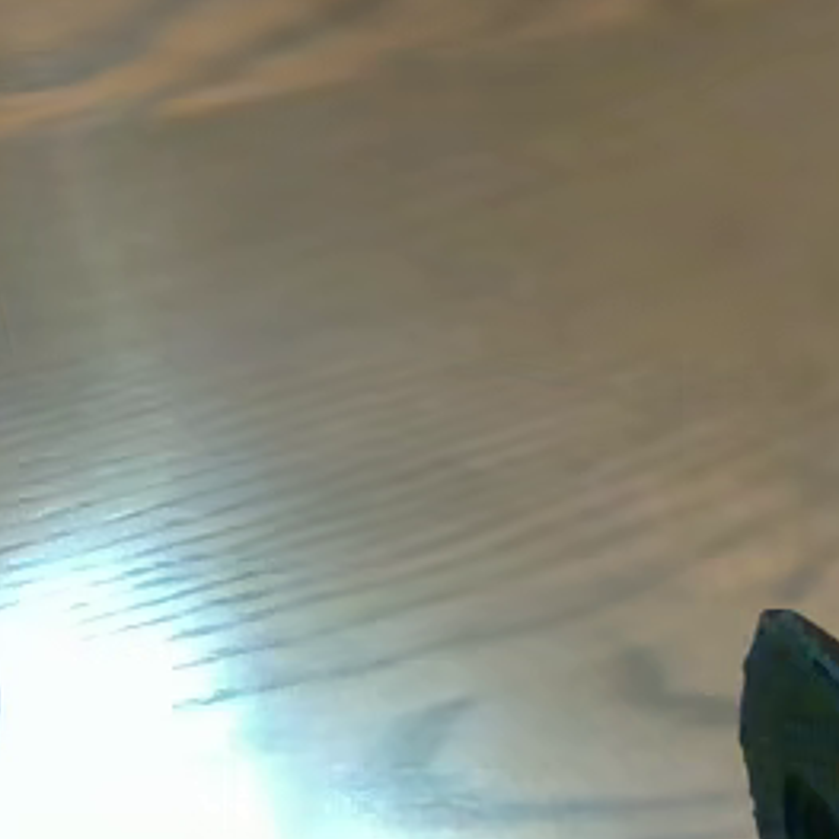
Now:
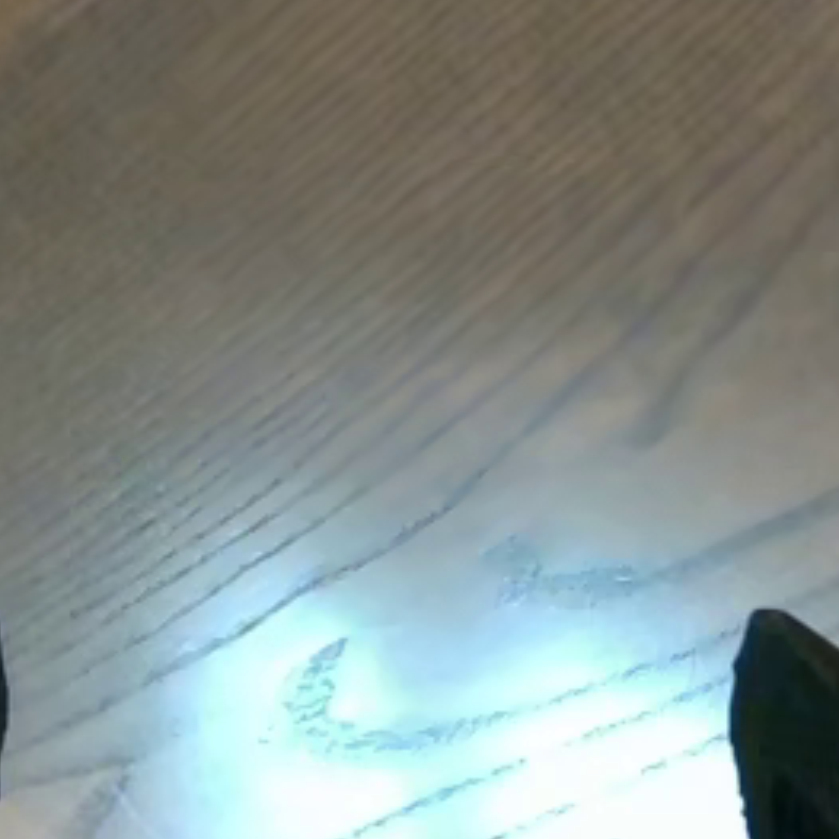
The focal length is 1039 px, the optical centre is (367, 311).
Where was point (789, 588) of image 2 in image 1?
out of view
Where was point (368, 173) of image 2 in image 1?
[647, 290]
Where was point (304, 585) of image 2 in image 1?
[450, 635]
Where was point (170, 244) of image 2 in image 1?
[457, 286]
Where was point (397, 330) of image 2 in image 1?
[619, 432]
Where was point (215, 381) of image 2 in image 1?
[446, 423]
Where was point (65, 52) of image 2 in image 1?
[433, 83]
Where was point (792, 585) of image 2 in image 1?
out of view
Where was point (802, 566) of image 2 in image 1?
out of view
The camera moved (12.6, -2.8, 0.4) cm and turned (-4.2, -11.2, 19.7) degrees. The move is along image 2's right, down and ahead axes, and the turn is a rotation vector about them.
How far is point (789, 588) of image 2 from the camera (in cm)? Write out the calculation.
Match in image 1: out of view, so can't triangulate
Estimated depth ≈ 28.5 cm
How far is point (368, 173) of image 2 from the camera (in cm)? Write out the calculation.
Match in image 1: (647, 290)
Lens distortion: small
With the camera's turn undone = (647, 290) rotated by (4.2, 11.2, -19.7) degrees = (839, 73)
Shift in x = 839 − 368 = 471 px
Pixels from centre = 839 − 367 = 472 px
Depth = (focal length × move right − pixels from centre × move ahead) ÷ shift = (1039 × 12.6 − 472 × 0.4) ÷ 471 = (13091.4 − 188.8) ÷ 471 = 12902.6 ÷ 471 = 27.4 cm
